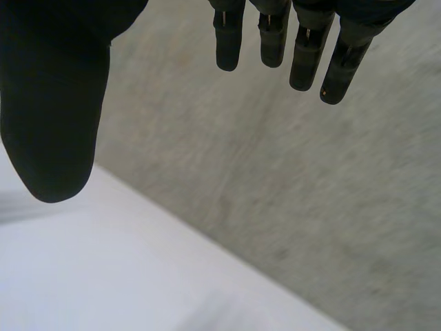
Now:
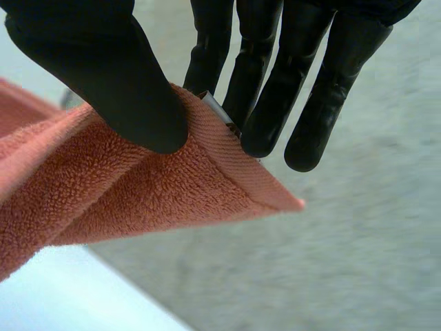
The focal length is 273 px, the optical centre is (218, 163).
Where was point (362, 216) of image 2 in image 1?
[401, 145]
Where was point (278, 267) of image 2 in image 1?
[315, 198]
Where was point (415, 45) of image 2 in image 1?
out of view
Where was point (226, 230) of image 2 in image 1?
[264, 167]
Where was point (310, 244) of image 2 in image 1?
[347, 175]
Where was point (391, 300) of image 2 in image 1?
[427, 223]
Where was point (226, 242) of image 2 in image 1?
[264, 178]
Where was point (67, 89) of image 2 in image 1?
hidden
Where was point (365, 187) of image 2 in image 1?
[405, 117]
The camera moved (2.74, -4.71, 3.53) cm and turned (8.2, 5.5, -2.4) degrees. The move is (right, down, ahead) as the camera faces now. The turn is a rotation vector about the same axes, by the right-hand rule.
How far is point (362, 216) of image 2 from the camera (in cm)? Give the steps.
Match in image 1: (401, 145)
Lens distortion: small
Corrected for the turn = (401, 145) rotated by (-8.2, -5.5, 2.4) degrees = (365, 191)
Disparity in y = 191 - 216 = -25 px
Pixels from centre = 191 - 163 = 28 px
Depth = (focal length * move down - pixels from centre * move ahead) / disparity = (273 * (-4.71) - 28 * 3.53) / (-25) = (-1285.83 - 98.84) / (-25) = -1384.67 / (-25) = 55.4 cm
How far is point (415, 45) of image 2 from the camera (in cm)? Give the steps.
Match in image 1: out of view, so can't triangulate
Estimated depth: about 56.4 cm
